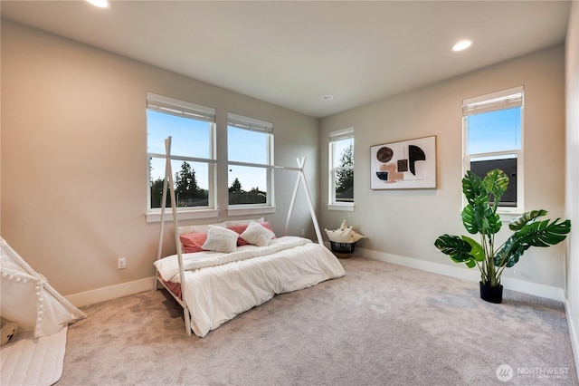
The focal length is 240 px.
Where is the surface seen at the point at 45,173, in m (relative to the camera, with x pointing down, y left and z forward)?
(-0.19, 2.36, 2.35)

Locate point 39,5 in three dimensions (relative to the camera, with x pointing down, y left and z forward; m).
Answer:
(-1.56, 2.09, 2.02)

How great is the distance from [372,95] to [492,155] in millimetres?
1839

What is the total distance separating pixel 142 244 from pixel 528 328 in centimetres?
392

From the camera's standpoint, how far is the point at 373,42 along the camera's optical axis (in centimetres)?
250

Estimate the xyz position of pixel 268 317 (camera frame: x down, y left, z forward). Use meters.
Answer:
(1.17, 0.20, 2.29)

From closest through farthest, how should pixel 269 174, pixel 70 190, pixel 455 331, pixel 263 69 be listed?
pixel 455 331, pixel 70 190, pixel 263 69, pixel 269 174

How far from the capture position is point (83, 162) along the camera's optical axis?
2.53 meters

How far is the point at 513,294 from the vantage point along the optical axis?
2.75 meters

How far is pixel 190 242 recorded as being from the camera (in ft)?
9.60

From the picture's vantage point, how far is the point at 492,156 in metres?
3.02

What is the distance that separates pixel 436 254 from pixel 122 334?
3.79 metres

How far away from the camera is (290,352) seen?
1772 mm

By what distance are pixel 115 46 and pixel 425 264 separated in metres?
4.77

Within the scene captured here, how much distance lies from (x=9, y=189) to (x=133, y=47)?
1.80 meters

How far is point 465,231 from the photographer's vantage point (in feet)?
10.5

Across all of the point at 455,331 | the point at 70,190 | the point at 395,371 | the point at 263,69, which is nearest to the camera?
the point at 395,371

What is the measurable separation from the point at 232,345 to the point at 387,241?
3.01 metres

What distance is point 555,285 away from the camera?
102 inches

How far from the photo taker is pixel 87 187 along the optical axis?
8.36 ft

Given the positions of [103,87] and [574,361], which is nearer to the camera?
[574,361]

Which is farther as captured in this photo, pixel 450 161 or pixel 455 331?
pixel 450 161

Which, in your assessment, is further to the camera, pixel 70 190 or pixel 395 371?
pixel 70 190
